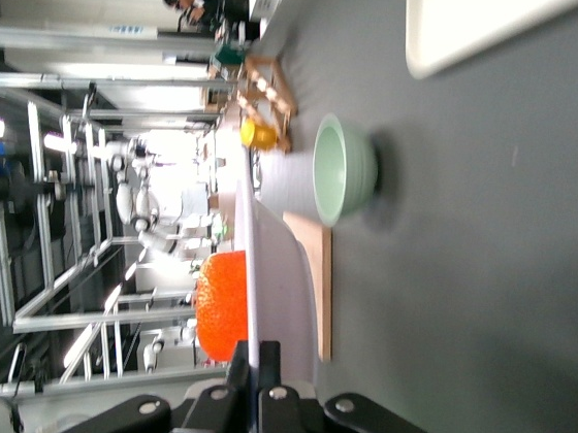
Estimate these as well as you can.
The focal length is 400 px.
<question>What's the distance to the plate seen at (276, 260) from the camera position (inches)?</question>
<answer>Roughly 7.3 inches.</answer>
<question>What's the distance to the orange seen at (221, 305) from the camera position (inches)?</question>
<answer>Roughly 7.9 inches.</answer>
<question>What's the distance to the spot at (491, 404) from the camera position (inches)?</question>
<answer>Roughly 12.3 inches.</answer>
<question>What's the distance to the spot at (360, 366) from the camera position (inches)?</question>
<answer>Roughly 22.6 inches.</answer>
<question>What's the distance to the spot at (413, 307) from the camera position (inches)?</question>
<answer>Roughly 16.9 inches.</answer>
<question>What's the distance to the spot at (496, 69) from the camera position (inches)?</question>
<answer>Roughly 12.1 inches.</answer>
